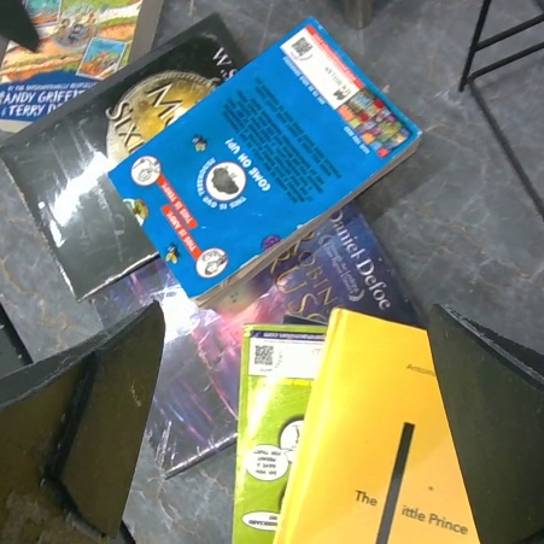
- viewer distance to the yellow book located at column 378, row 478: 26 cm
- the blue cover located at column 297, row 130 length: 19 cm
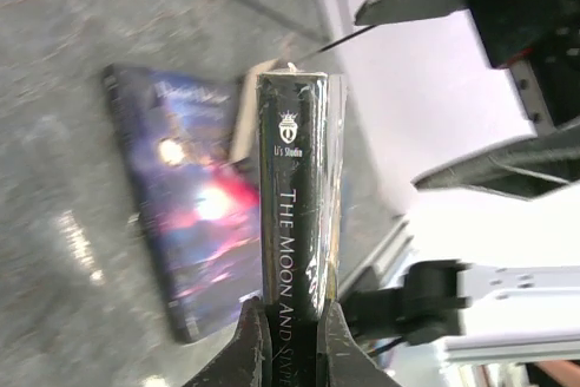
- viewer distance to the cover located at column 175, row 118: 37 cm
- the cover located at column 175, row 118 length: 21 cm
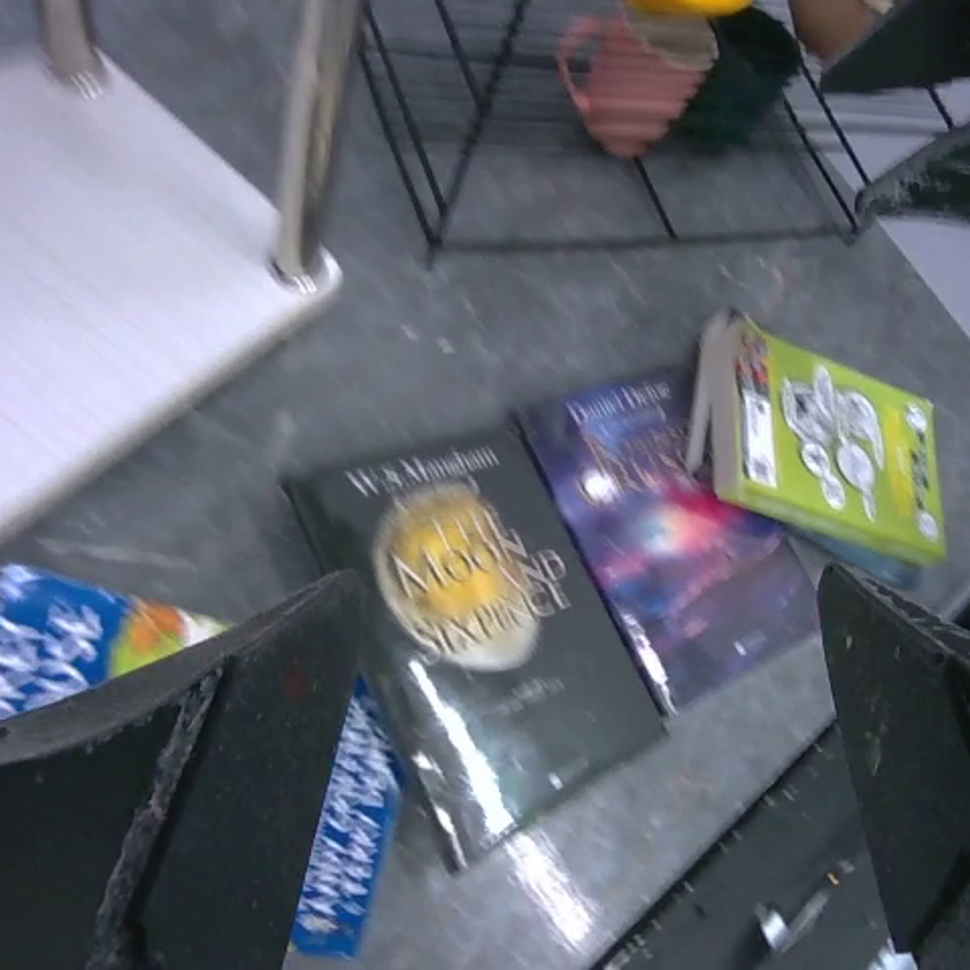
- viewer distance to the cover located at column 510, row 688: 42 cm
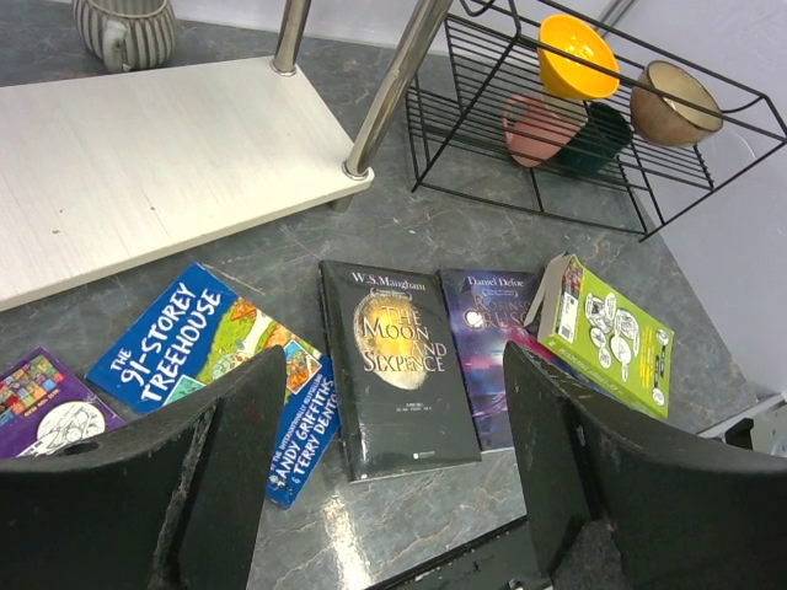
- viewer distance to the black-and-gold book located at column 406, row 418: 46 cm
